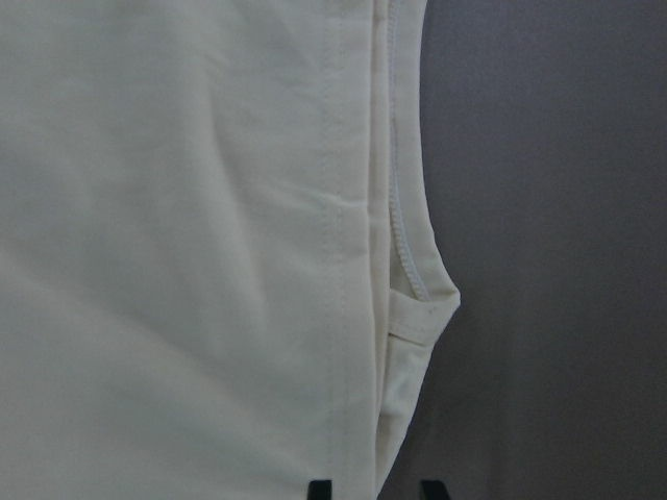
real distance pixel 412,198 to pixel 378,352: 6.6 cm.
pixel 601,256 camera range: 20.8 cm.
straight-line distance pixel 411,74 to pixel 601,256: 11.4 cm.
est. distance pixel 363,179 to pixel 395,264: 3.7 cm.
pixel 14,255 distance from lens: 18.0 cm.
range to pixel 395,264: 20.0 cm.
